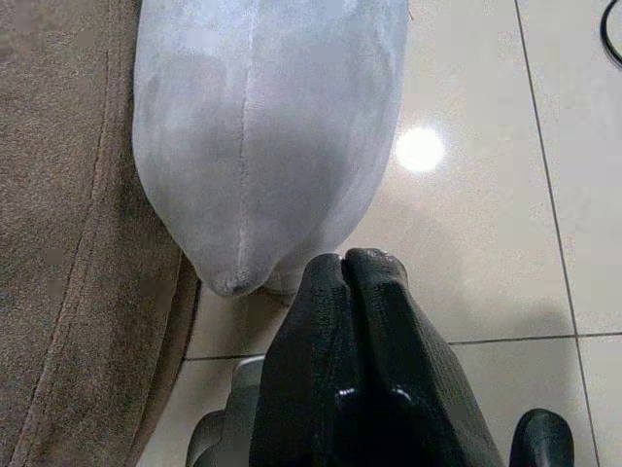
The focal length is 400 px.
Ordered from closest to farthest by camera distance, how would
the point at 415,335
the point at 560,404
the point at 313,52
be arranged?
1. the point at 415,335
2. the point at 313,52
3. the point at 560,404

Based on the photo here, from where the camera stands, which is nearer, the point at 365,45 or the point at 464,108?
the point at 365,45

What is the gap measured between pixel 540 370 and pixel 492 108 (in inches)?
14.01

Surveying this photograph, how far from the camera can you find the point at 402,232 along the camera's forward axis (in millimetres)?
515

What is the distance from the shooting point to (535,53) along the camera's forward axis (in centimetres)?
55.7

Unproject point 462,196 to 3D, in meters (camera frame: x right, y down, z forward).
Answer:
(0.196, -0.052, 0.527)

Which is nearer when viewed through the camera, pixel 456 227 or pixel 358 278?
pixel 358 278

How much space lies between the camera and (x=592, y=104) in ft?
1.818

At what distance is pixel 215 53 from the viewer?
11.3cm

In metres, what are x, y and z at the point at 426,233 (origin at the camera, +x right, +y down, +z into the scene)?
(0.145, -0.001, 0.518)

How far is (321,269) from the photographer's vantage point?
0.089 meters

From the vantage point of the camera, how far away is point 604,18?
573 mm

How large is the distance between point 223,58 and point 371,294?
82 millimetres

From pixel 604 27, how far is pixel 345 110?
0.661m

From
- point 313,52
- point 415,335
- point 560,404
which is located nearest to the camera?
point 415,335

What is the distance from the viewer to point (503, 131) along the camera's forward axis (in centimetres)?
54.0

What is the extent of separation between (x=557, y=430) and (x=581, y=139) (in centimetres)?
39.1

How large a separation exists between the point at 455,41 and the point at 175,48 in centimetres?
53.3

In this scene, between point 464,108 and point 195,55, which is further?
point 464,108

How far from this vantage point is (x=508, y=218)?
1.734 ft

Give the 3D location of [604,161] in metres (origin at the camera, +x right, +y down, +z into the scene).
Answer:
(0.402, -0.101, 0.547)

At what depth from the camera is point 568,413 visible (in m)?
0.512

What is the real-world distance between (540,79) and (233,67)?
584 millimetres
